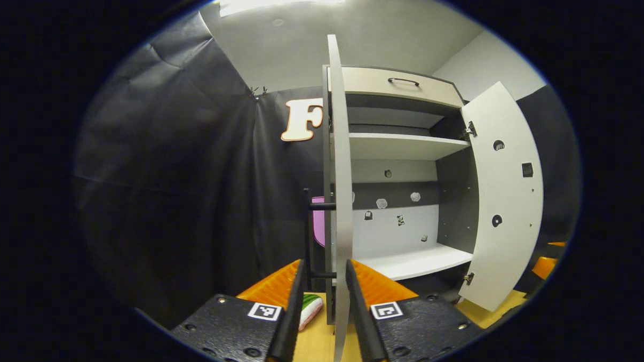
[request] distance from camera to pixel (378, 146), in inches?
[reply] 5.9in
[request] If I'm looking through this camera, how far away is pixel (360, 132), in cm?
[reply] 21.0cm
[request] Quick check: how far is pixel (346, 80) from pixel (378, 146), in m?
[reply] 0.080m
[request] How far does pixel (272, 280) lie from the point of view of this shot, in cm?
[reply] 8.3cm
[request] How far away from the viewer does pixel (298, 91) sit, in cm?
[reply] 27.9cm
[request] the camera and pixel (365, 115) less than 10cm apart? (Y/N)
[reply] N
